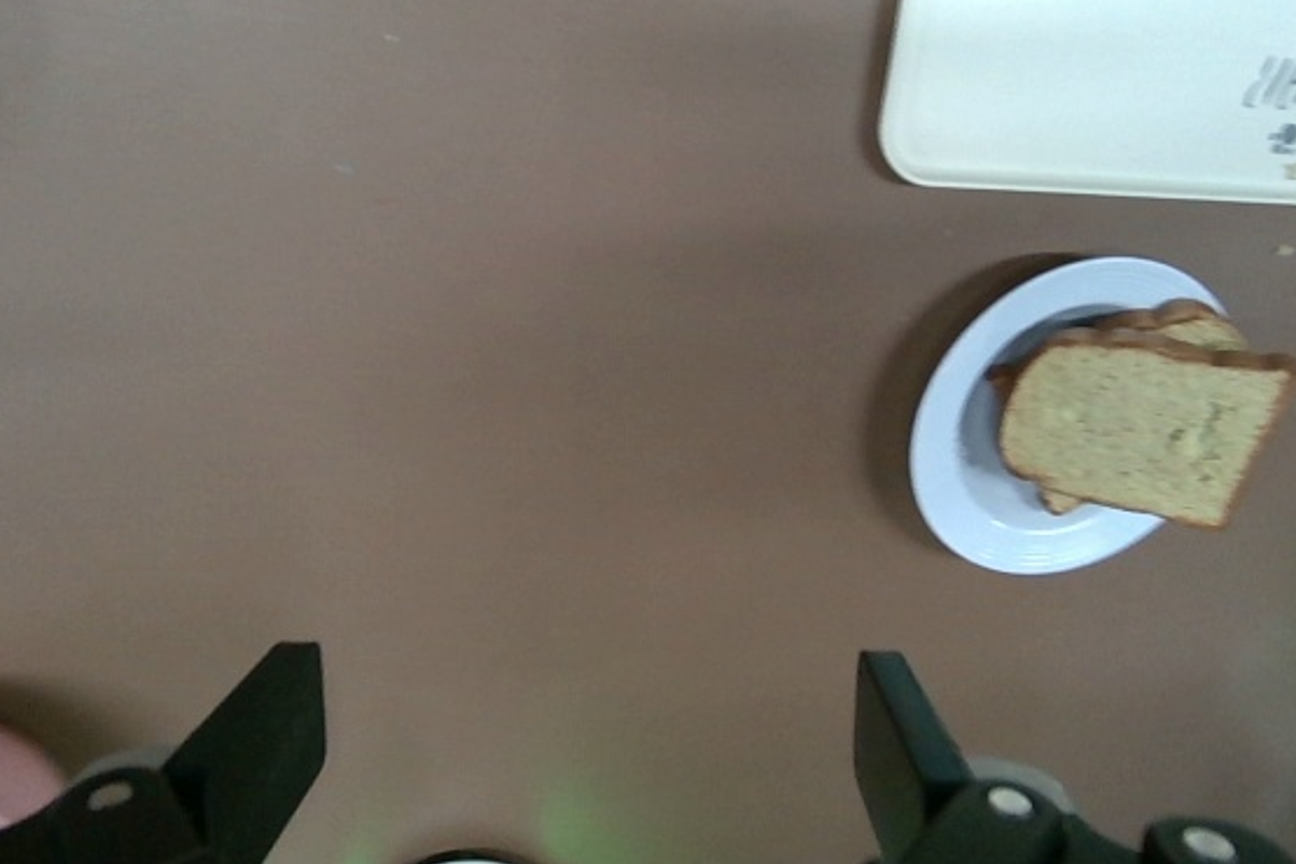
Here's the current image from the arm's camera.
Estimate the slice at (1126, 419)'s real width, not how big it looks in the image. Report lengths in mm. Approximately 141 millimeters.
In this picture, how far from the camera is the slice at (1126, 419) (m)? Approximately 0.525 meters.
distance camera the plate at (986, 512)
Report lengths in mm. Approximately 592 millimeters.
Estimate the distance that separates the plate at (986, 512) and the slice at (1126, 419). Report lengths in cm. Approximately 11.0 centimeters.
